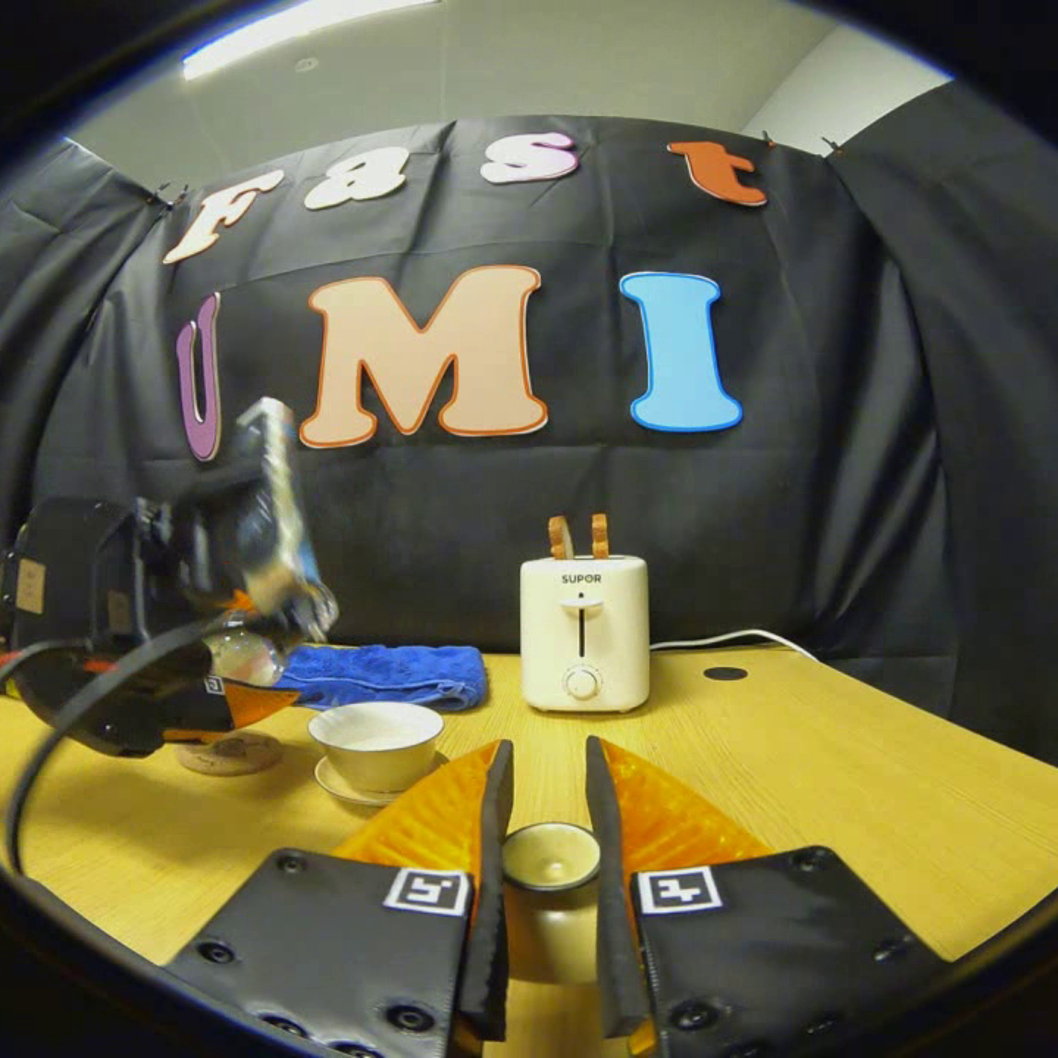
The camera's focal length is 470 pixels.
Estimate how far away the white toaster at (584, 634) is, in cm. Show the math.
Physical size ≈ 12.7 cm
Edge pixels: (520, 634), (648, 634)
Size in pixels = 648 − 520 = 128 px
Depth = focal length × physical size ÷ size in pixels = 470 × 12.7 ÷ 128 = 46.6 cm
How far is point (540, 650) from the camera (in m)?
0.45
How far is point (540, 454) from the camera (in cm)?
66.6
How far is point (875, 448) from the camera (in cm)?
60.3
